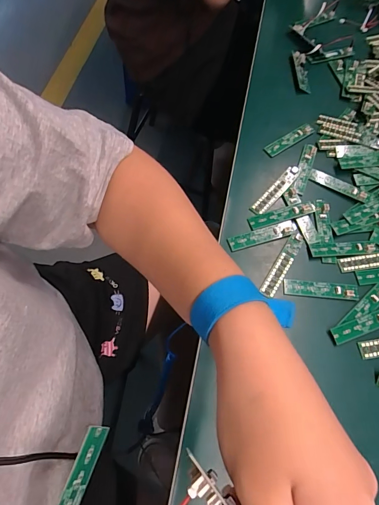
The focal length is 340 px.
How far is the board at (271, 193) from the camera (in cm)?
42.3
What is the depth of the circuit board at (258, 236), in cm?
39.7
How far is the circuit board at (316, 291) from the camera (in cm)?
37.3
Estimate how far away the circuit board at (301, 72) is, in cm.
51.9
